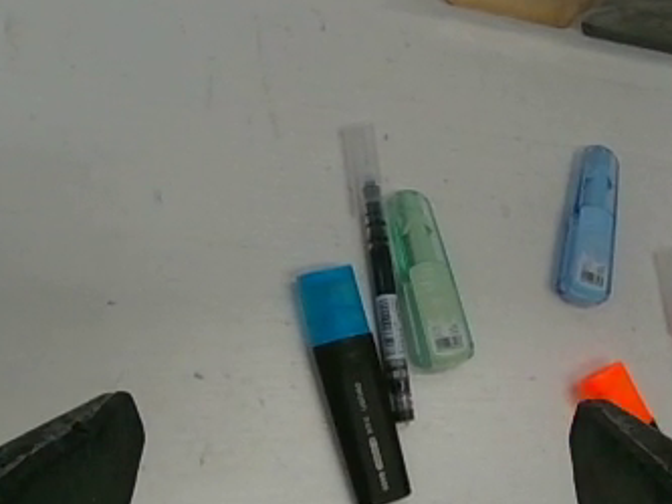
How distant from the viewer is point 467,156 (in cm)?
39.8

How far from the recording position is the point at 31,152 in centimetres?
34.7

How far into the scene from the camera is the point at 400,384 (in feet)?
1.14

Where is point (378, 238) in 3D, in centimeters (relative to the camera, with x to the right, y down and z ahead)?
(2.0, -0.6, 36.7)

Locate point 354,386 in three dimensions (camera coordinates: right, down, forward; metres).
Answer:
(0.008, 0.057, 0.334)

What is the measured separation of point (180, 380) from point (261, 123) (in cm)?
12.4

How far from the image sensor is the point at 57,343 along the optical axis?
0.33 meters

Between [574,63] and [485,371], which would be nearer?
[485,371]

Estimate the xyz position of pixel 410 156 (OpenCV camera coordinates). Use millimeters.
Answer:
(37, -46, 391)

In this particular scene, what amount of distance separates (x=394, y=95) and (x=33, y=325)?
199 mm

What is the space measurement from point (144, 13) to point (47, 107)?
64 millimetres

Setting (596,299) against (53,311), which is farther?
(596,299)

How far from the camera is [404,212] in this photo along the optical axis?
0.37 m

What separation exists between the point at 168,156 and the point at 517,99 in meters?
0.18

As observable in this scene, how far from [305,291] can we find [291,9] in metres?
0.14

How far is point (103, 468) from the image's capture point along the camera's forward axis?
13.2 centimetres

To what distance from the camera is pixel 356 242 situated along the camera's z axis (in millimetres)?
370

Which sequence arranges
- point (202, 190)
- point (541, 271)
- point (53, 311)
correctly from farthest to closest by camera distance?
point (541, 271) > point (202, 190) > point (53, 311)

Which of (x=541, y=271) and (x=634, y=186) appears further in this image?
(x=634, y=186)

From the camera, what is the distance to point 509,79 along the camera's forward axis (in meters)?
0.42

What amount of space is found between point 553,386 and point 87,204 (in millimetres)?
228

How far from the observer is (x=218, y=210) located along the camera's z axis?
0.36m

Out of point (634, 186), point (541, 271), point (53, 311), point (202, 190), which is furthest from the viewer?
point (634, 186)
